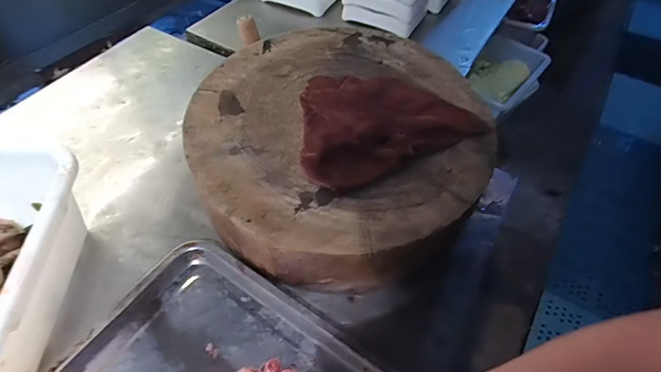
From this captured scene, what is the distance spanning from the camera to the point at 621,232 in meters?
1.363

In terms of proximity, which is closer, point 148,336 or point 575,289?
point 148,336

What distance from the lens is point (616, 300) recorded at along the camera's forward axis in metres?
1.213

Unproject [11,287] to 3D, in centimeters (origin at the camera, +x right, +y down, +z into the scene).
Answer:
(-28.4, 9.0, 36.7)

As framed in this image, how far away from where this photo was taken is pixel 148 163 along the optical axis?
62.8 centimetres

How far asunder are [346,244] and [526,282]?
1.003m

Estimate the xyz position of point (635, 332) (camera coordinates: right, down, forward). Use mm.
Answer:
(193, 93, 261)

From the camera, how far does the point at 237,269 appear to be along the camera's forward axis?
1.675 ft

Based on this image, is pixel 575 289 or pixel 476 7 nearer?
pixel 476 7

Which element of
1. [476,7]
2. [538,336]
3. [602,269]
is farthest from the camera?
[602,269]

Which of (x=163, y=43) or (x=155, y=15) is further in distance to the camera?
(x=155, y=15)

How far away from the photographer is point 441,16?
0.886 m

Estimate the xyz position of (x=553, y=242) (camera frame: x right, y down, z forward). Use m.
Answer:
(0.701, 0.179, 1.299)

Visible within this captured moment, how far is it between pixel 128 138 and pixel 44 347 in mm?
326

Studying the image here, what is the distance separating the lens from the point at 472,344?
1127 millimetres

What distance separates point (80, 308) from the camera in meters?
0.490

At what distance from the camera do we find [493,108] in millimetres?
988

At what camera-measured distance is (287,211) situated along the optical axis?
46.0cm

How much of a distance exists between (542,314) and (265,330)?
1033 millimetres

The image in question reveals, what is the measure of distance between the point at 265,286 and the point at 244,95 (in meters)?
0.256

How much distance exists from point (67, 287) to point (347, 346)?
0.341 metres

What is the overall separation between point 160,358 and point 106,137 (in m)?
0.371

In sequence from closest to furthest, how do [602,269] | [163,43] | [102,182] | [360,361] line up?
[360,361], [102,182], [163,43], [602,269]
